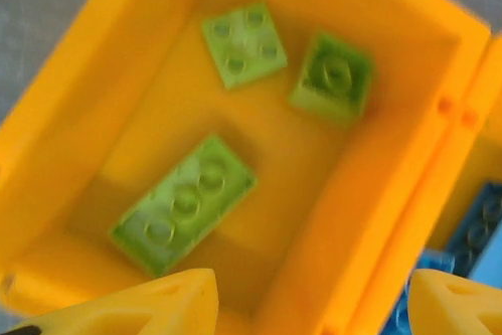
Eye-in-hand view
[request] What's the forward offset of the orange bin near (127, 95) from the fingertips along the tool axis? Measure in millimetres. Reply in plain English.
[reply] 84 mm more.
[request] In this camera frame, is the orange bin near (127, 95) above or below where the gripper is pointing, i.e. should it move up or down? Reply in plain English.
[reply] Move up in the image.
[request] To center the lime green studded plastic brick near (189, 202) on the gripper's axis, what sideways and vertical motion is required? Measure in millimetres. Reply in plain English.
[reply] It's 56 mm to the left and 32 mm down in the gripper's frame.
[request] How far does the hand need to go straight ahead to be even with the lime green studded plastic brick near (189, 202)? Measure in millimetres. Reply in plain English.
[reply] Looks like 80 mm.
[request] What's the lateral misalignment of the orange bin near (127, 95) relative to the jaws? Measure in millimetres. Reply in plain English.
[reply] Approximately 77 mm to the left.
